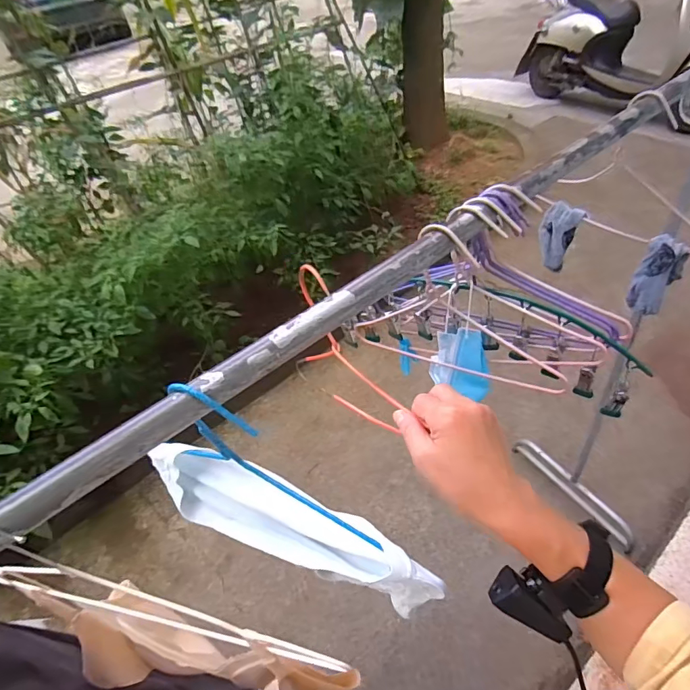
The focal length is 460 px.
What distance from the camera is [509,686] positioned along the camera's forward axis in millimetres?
1176

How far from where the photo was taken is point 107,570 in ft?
5.842

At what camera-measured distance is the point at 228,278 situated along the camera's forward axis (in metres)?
1.974

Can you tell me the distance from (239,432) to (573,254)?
80.70 inches

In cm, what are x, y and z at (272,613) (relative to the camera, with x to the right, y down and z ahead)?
(-23.5, 90.9, 149.9)

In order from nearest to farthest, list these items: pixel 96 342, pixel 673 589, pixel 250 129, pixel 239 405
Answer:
1. pixel 673 589
2. pixel 96 342
3. pixel 239 405
4. pixel 250 129

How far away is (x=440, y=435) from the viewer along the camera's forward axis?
34.4 cm

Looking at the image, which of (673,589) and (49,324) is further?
(49,324)

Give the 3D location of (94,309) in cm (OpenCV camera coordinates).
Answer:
(-86.3, -10.5, 178.1)

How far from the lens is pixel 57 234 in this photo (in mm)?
2045

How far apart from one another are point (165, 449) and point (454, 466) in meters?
0.317

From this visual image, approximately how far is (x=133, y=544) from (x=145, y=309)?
849mm

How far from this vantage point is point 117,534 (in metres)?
1.832

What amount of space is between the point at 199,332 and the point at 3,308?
0.652m

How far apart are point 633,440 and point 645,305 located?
1515 mm

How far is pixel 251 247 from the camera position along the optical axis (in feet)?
6.709

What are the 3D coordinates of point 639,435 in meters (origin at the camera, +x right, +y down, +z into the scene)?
(1.301, 0.401, 1.836)

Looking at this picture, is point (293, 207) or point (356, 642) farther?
point (293, 207)

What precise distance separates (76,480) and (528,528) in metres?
0.314

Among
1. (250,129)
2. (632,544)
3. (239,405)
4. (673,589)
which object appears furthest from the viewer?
(250,129)

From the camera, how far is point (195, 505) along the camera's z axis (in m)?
0.501

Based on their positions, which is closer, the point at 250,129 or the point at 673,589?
the point at 673,589

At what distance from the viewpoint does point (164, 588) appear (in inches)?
64.62
